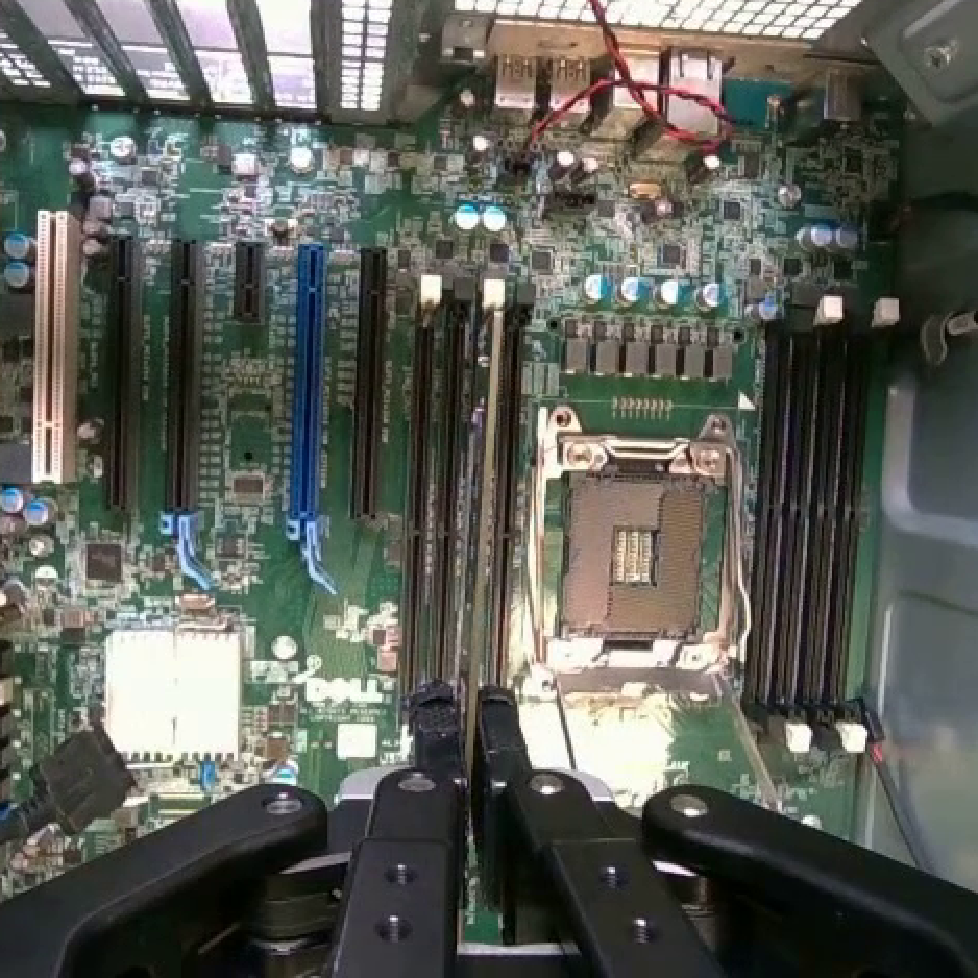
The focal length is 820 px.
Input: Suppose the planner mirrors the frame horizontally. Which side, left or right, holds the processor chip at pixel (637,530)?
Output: Left.
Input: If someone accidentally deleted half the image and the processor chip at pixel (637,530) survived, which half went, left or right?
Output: Left.
